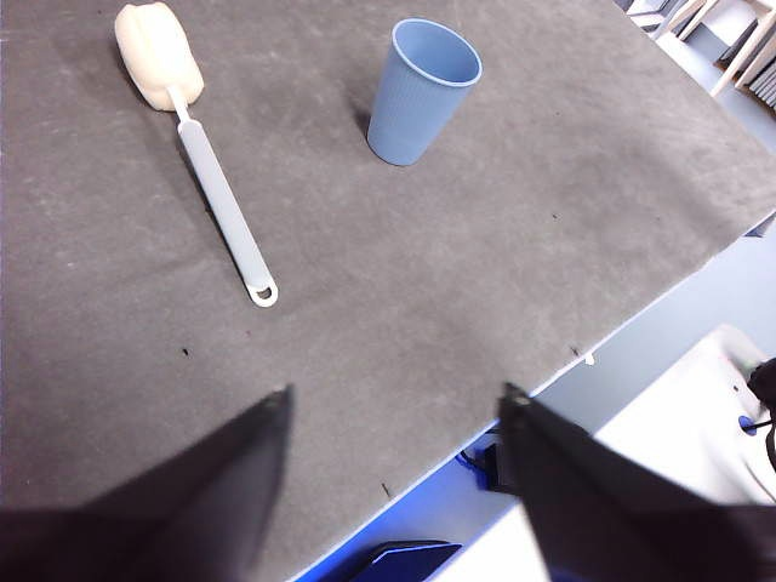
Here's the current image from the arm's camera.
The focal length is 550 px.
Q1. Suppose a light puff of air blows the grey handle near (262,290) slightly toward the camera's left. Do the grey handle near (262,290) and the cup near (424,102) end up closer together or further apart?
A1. further apart

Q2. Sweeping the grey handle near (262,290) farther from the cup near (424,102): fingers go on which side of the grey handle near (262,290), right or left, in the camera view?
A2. right

